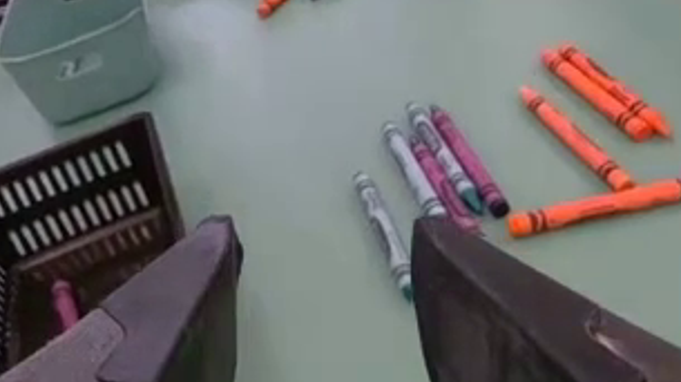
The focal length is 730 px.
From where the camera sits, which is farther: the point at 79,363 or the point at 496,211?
the point at 496,211

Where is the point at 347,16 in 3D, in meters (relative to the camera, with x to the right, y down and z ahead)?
(0.004, -0.122, 0.502)

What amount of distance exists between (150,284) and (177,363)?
17mm

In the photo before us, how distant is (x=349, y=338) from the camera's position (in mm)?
289

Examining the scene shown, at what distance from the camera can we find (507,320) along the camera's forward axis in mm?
77

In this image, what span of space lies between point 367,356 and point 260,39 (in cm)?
28.9

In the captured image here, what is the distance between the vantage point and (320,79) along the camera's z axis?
44.8 centimetres

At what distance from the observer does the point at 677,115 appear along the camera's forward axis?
1.149ft

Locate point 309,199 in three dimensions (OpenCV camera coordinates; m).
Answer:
(-0.017, 0.004, 0.363)

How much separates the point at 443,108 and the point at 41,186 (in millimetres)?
211

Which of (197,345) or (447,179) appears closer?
(197,345)

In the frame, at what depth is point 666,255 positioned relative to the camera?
286 millimetres

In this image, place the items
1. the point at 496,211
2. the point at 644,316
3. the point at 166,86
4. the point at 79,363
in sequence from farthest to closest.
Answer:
1. the point at 166,86
2. the point at 496,211
3. the point at 644,316
4. the point at 79,363

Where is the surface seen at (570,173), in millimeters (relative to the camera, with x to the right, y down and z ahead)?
(101, -9, 336)

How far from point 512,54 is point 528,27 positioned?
1.19 inches

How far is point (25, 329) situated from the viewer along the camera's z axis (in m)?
0.328

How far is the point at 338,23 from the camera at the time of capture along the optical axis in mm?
496

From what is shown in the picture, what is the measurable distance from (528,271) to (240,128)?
350 millimetres

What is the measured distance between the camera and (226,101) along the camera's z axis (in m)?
0.452

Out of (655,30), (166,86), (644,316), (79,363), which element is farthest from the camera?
(166,86)

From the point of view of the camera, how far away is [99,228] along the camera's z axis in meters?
0.370

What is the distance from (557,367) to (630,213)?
26.0 cm

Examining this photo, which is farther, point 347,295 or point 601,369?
point 347,295
